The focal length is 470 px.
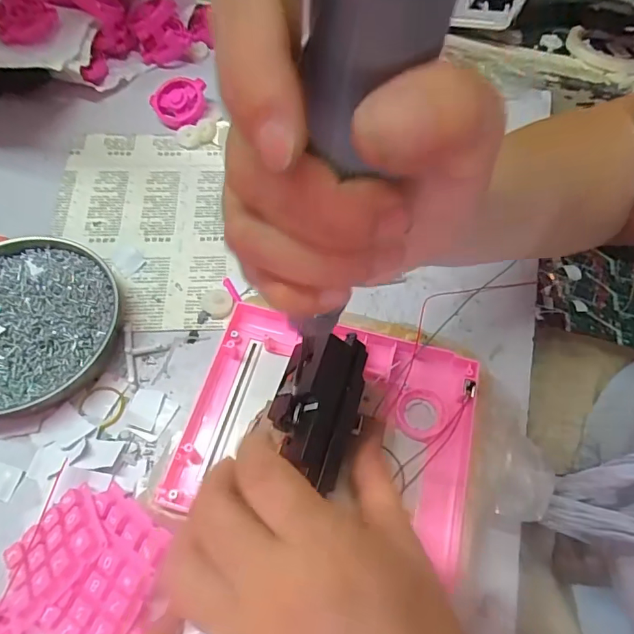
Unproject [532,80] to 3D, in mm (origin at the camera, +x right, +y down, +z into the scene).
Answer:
(224, -246, 493)

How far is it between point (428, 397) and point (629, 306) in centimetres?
57.6

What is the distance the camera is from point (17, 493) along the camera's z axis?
0.294 metres

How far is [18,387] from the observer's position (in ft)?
1.049

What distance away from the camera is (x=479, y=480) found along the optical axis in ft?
0.900

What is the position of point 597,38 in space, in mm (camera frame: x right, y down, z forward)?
(316, -315, 535)

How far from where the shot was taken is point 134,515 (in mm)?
266

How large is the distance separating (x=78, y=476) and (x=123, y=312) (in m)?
0.121

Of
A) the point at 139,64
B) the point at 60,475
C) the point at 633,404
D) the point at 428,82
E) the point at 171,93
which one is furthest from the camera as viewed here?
the point at 139,64

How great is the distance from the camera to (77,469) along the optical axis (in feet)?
0.958

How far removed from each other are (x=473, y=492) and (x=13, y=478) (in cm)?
28.0

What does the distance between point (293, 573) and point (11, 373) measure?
0.259 meters

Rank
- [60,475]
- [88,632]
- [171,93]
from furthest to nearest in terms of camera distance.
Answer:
[171,93], [60,475], [88,632]

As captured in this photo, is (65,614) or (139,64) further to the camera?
(139,64)

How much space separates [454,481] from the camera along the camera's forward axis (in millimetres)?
273

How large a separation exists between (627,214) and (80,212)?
412 mm

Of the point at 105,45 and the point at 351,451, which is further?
the point at 105,45

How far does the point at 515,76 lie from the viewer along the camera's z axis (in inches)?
19.39

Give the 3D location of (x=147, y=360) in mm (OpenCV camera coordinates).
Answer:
(-121, 31, 339)

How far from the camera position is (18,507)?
0.290 metres

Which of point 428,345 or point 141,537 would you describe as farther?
point 428,345

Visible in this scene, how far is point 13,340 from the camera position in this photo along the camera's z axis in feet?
1.097

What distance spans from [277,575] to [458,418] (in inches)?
6.18
